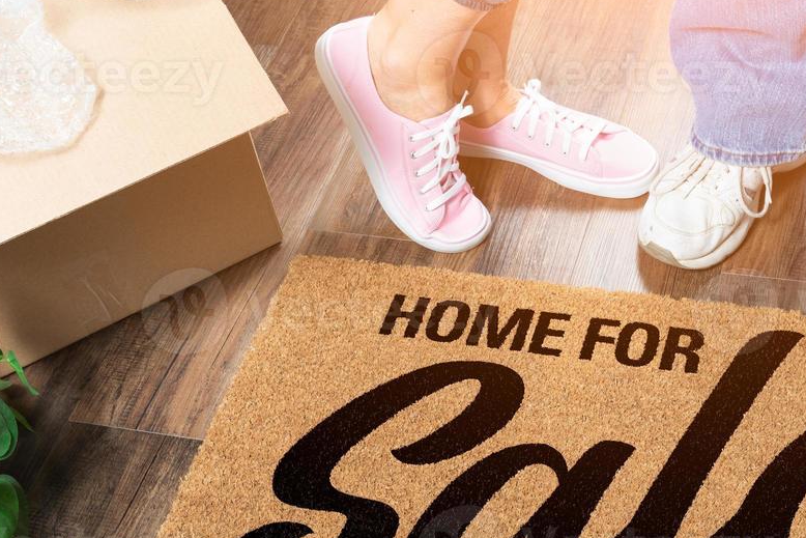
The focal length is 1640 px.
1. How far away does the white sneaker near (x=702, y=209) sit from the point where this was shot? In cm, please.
Depth: 148.6 cm.
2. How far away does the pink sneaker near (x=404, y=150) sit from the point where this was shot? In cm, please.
Depth: 153.2 cm.
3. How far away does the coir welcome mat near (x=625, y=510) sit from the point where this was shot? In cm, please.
Depth: 133.1 cm.
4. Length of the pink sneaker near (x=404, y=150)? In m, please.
I make the pink sneaker near (x=404, y=150) about 0.242 m.
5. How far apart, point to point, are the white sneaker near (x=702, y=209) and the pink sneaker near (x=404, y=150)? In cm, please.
28.5 cm or so.
